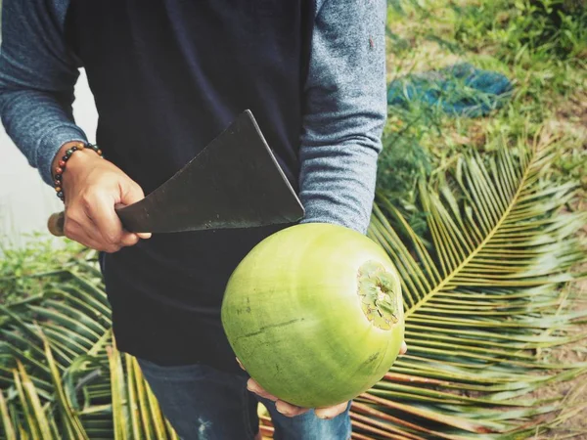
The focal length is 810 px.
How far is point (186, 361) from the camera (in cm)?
113.2
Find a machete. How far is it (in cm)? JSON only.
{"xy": [216, 189], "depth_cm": 88.5}
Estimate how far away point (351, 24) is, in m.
0.94
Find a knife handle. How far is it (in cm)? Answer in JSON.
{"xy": [61, 221], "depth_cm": 106.4}
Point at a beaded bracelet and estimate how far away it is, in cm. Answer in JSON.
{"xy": [63, 165], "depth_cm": 99.3}
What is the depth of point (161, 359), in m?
1.14
